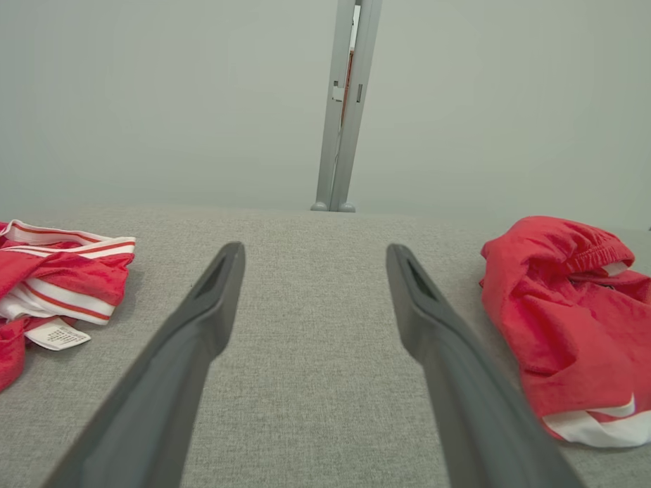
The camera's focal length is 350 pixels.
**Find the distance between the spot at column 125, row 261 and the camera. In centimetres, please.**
25.9 centimetres

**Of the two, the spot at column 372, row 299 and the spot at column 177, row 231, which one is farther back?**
the spot at column 177, row 231

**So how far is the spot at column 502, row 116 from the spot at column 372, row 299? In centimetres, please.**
65.6 centimetres

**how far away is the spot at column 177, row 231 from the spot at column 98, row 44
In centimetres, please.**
45.5 centimetres

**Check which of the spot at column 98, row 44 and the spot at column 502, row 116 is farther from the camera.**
the spot at column 502, row 116

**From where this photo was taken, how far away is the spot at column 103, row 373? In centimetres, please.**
21.2 centimetres

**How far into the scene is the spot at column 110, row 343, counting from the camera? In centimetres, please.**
23.0 centimetres

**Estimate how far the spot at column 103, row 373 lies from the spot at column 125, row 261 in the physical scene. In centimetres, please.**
8.6 centimetres

